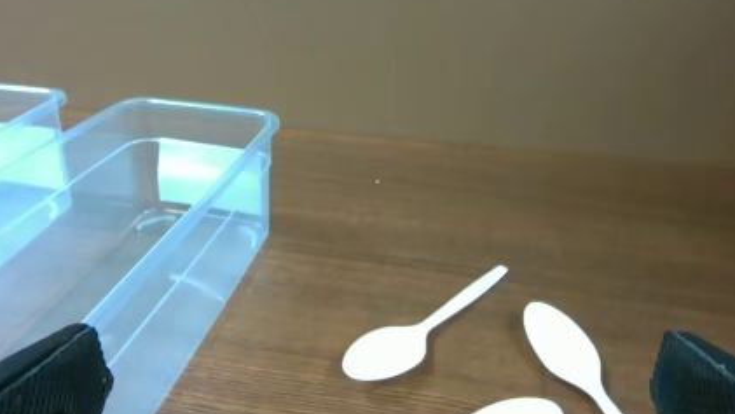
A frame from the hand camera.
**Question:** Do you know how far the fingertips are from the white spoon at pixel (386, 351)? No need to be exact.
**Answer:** 26 centimetres

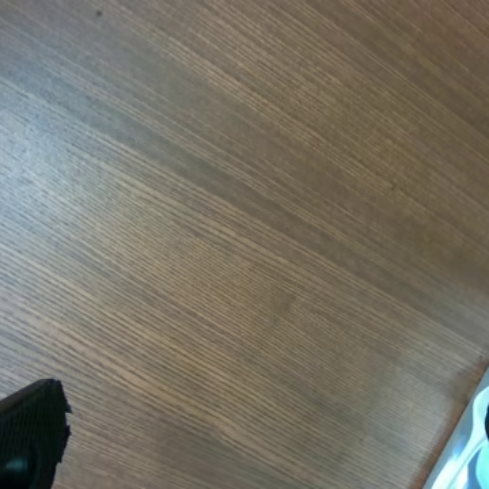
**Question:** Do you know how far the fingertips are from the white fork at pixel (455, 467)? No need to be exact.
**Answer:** 28 centimetres

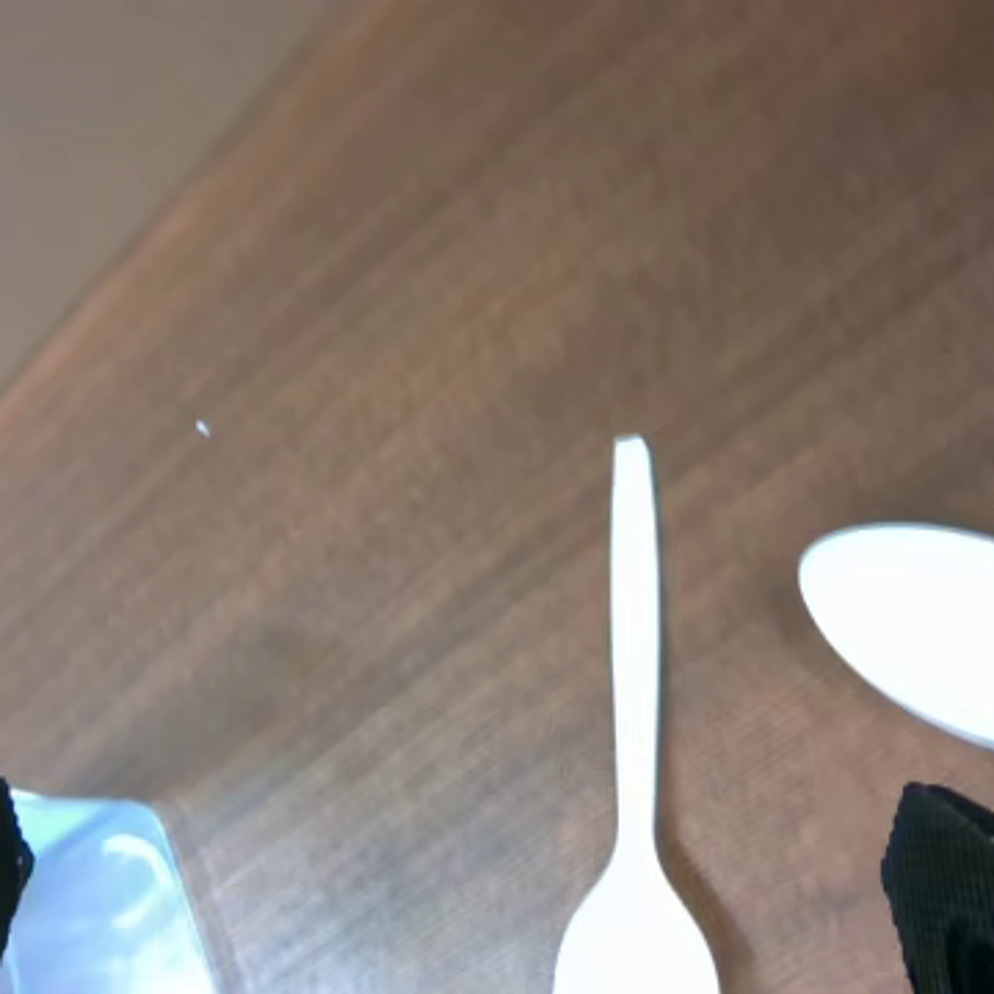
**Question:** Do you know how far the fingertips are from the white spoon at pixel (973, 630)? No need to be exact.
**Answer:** 14 centimetres

